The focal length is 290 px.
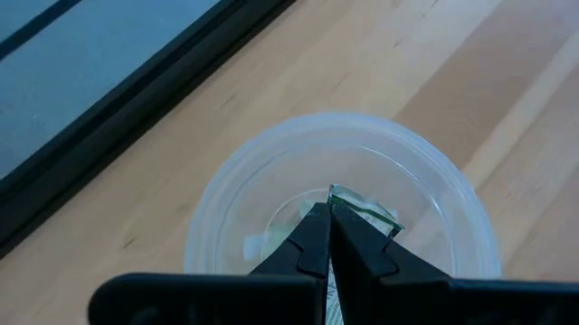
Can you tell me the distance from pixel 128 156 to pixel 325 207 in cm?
12.6

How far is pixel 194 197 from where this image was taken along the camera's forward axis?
16.0 cm

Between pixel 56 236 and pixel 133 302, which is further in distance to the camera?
pixel 56 236

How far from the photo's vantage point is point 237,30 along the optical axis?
0.18 metres

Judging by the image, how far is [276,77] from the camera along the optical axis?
0.18 m

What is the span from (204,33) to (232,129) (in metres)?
0.06

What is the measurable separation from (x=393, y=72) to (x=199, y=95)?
0.394 ft

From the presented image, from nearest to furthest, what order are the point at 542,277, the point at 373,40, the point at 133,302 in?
the point at 133,302, the point at 542,277, the point at 373,40

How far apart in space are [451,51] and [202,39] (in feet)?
0.52

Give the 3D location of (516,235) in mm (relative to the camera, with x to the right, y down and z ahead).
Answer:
(120, 37, 155)

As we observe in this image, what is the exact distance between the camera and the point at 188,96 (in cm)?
17.7

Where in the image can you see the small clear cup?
[344,119]

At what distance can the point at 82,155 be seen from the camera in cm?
15.9

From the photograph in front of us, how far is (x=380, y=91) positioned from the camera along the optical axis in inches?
7.01

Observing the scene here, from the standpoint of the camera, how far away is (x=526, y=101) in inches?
6.94

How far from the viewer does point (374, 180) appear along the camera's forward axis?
16.3 cm

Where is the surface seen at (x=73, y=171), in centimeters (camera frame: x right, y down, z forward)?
(-11.9, 0.4, 15.8)

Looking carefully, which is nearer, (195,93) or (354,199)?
(354,199)
